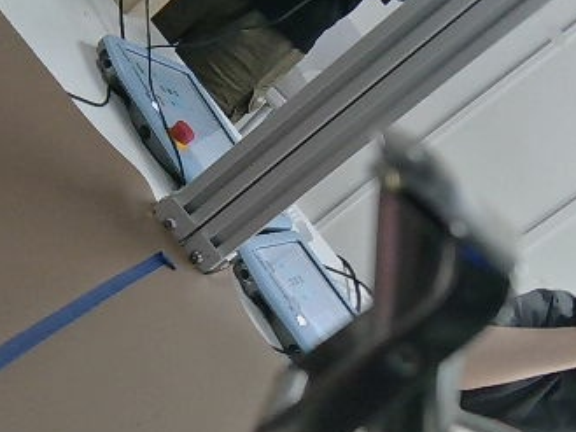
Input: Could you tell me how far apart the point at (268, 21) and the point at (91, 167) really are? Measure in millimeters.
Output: I'd say 1060 mm.
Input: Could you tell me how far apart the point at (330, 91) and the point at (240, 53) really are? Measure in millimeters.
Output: I'd say 1101 mm.
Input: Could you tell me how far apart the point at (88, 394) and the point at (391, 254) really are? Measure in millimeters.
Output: I'd say 342 mm.
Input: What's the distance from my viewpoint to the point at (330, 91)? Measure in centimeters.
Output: Its depth is about 57.7 cm.
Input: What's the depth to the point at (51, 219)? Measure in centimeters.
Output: Around 51.9 cm.
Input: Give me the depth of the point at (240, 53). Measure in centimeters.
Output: Somewhere near 164.6 cm.
